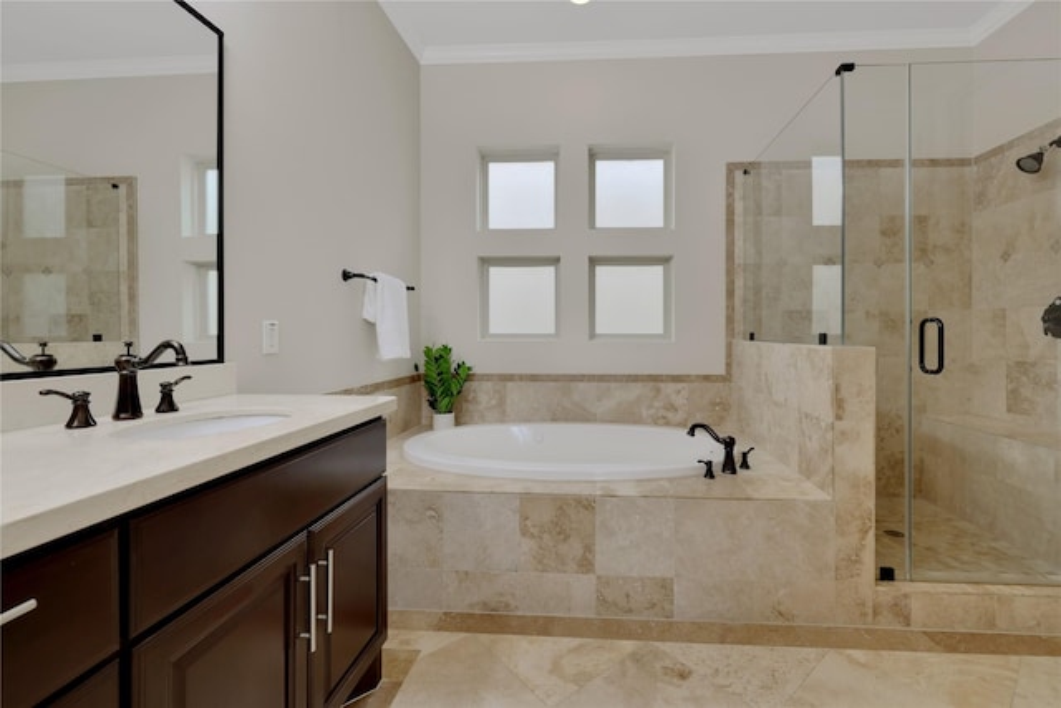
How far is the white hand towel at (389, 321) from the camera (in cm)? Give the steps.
Edges: (382, 272), (387, 360)
Physical size ≈ 39.6 cm
Size in pixels = √((387 − 382)² + (360 − 272)²) = 88 px
Focal length ≈ 560 px
Depth = focal length × physical size / size in pixels = 560 × 39.6 / 88 = 252.0 cm
